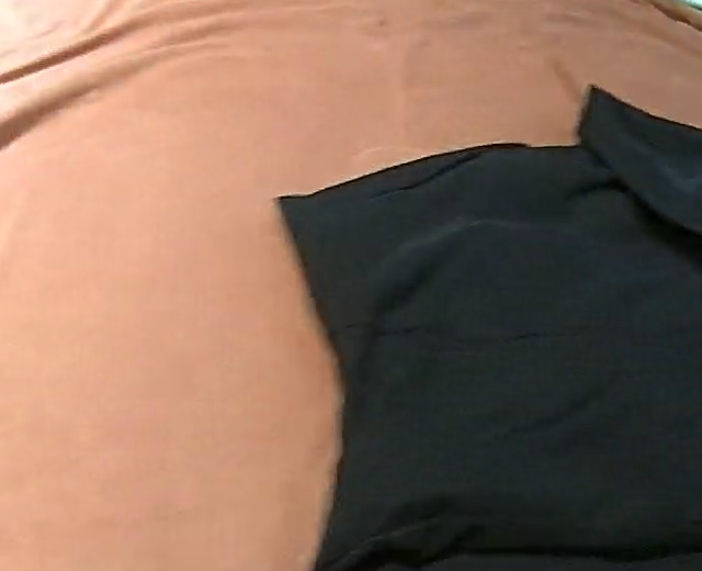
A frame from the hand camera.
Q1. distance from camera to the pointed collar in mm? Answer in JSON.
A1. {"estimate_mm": 416}

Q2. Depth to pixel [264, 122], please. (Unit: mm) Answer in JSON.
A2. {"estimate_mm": 402}

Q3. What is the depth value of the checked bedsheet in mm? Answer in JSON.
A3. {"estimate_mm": null}

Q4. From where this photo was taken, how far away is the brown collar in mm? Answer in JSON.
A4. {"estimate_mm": null}

